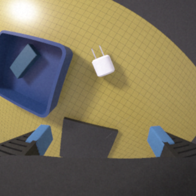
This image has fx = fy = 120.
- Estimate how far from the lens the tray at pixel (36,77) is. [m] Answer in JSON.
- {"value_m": 0.191}
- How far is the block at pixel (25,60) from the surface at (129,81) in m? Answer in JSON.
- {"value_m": 0.185}
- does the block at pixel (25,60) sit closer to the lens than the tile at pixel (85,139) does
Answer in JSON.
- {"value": true}
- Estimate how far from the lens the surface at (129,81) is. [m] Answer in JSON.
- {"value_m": 0.193}
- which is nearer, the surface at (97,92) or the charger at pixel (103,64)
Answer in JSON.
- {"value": "charger at pixel (103,64)"}
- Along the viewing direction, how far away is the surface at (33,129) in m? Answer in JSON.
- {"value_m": 0.229}
